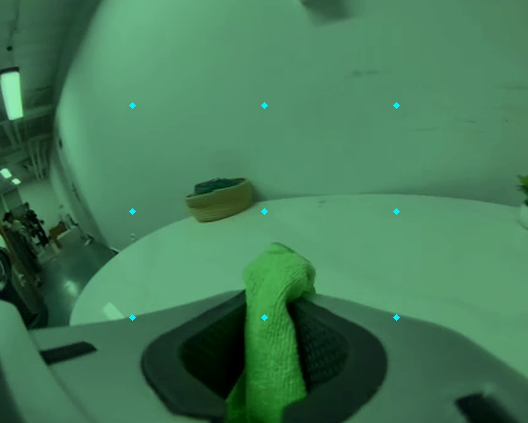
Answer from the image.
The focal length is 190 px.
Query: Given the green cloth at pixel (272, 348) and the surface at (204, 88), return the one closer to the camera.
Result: green cloth at pixel (272, 348)
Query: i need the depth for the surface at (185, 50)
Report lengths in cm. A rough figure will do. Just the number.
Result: 51
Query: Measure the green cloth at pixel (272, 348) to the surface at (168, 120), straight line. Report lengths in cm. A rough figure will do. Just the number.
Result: 87
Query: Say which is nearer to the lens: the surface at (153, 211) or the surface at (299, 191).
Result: surface at (299, 191)
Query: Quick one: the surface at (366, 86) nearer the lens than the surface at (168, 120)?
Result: yes
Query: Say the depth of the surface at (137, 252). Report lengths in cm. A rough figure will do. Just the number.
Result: 49
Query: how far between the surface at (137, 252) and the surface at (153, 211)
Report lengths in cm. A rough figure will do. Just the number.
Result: 69
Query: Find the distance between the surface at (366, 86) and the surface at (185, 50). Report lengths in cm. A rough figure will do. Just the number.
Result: 62
